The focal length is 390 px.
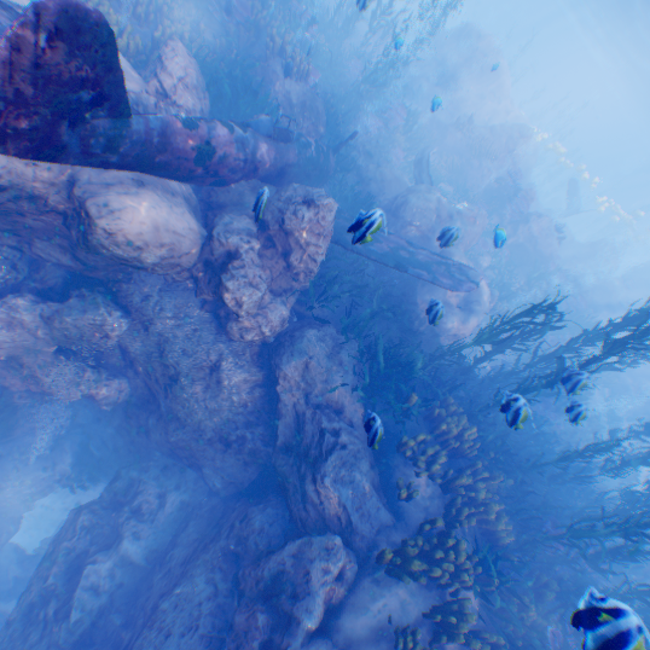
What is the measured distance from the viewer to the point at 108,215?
21.5 ft

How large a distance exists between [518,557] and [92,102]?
11.9m

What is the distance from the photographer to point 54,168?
21.6ft

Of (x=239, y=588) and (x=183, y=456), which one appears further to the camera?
(x=183, y=456)

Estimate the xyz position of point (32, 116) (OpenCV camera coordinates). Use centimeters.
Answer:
(-330, -233, 450)

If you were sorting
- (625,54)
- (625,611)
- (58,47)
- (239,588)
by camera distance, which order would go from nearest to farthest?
(625,611)
(58,47)
(239,588)
(625,54)

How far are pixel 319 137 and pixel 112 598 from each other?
50.5 ft

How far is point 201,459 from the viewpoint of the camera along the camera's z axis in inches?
393

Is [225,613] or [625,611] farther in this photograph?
[225,613]

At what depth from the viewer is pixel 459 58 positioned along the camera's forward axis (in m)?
28.1

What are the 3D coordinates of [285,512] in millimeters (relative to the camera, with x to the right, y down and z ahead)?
(-902, 4345, 8653)

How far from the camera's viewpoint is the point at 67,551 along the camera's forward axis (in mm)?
9173

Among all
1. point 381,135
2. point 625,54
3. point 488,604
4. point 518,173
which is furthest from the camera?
point 625,54

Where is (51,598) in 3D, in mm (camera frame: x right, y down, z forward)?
(-6407, 6426, 8669)

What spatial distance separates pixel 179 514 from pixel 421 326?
354 inches

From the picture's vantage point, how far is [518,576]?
9.12 m

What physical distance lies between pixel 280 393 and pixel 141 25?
10.9 meters

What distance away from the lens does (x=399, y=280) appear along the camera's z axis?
13.1 meters

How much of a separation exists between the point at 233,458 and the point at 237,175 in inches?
268

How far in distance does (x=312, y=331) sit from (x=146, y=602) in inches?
290

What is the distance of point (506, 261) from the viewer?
66.8 feet

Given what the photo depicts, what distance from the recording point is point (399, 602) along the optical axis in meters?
6.62

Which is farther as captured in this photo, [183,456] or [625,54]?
[625,54]
